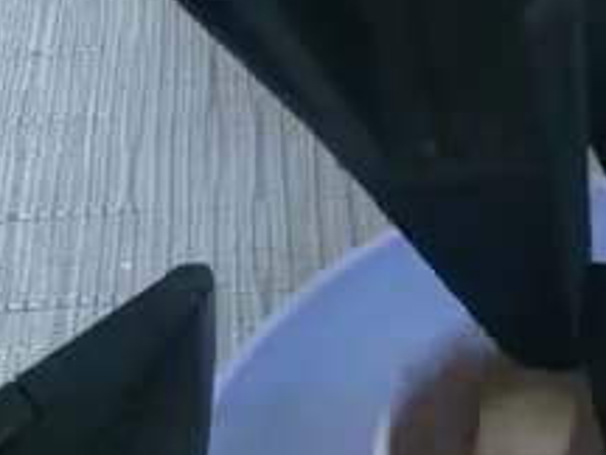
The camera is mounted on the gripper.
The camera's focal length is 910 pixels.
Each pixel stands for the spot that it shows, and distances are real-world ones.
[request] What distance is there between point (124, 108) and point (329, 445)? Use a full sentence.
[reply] A string stretched from point (124, 108) to point (329, 445) would measure 11.0 cm.
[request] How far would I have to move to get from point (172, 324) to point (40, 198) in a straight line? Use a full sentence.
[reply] A straight line from point (172, 324) to point (40, 198) would be 14.9 cm long.
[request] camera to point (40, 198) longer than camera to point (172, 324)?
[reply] Yes.
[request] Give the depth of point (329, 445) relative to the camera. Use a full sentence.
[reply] Relative to the camera, point (329, 445) sits at a depth of 18.4 cm.
